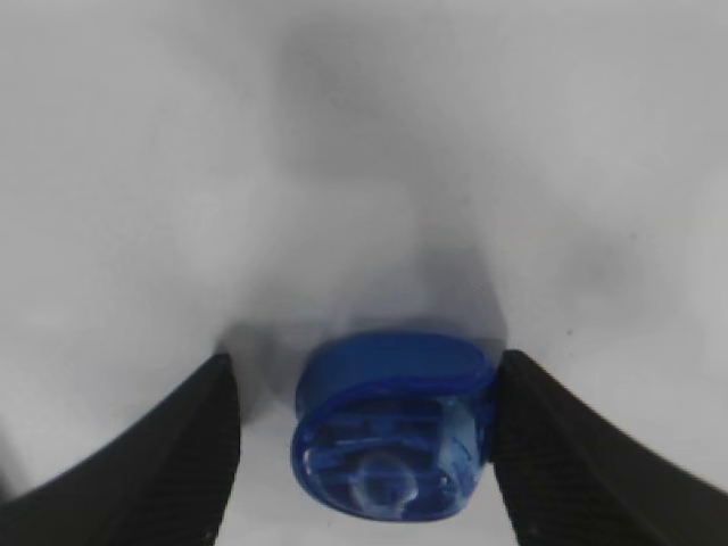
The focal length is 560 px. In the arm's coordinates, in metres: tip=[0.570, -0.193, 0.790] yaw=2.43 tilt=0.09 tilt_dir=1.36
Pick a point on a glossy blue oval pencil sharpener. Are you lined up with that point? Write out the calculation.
Glossy blue oval pencil sharpener: at (395, 408)
Spot straight below the gripper: (361, 368)
Offset right in the picture ≈ 0.005 m
Offset up in the picture ≈ 0.006 m, ignoring height (the point only appears below the landing spot because of the viewpoint)
Picture right, in the arm's axes = (cos(yaw), sin(yaw)) = (cos(2.43), sin(2.43)) = (-0.757, 0.653)
Picture up, in the arm's axes = (-sin(yaw), cos(yaw)) = (-0.653, -0.757)
Move = offset right · picture right + offset up · picture up = 0.005 · (-0.757, 0.653) + 0.006 · (-0.653, -0.757) = (-0.008, -0.001) m
New position = tip + move = (0.570, -0.193) + (-0.008, -0.001) = (0.562, -0.194) m
Distance to move = √((-0.008)² + (-0.001)²) = 0.008 m
Lined up (within 0.02 m)? 0.008 < 0.02, so yes
